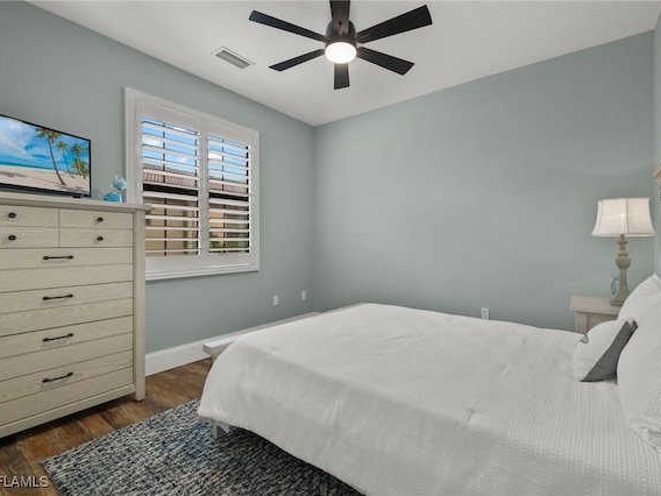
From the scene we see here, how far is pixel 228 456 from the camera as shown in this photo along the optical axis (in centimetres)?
175

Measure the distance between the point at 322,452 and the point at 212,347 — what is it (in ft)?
3.25

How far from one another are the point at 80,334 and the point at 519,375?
8.10 feet

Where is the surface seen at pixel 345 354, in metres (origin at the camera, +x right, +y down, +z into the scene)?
(0.07, 0.53, 1.65)

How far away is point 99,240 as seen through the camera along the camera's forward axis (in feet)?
7.25

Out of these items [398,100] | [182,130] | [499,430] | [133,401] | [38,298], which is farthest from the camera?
[398,100]

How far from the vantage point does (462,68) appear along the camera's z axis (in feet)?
9.78

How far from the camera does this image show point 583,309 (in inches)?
83.5

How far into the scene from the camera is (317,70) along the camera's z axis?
3.05m

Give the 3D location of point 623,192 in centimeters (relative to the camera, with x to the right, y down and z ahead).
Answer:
(231, -44, 255)

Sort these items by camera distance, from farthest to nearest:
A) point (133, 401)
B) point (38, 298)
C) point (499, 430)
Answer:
point (133, 401)
point (38, 298)
point (499, 430)

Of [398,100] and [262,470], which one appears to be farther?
[398,100]

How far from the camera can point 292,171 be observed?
4.25 meters

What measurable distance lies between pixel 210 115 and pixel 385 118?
1.90 metres

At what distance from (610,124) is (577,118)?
231 millimetres

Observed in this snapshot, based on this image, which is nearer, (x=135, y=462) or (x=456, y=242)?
(x=135, y=462)

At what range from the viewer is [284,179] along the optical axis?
13.6 feet

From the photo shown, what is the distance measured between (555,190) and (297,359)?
2.64 metres

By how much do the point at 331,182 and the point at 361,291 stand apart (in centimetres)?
147

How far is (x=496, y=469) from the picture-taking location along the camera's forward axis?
0.97 meters

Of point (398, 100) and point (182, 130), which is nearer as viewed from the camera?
point (182, 130)

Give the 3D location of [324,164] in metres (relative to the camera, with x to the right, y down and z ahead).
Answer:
(-0.08, -1.11, 4.44)

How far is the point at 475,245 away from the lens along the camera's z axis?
3232 millimetres
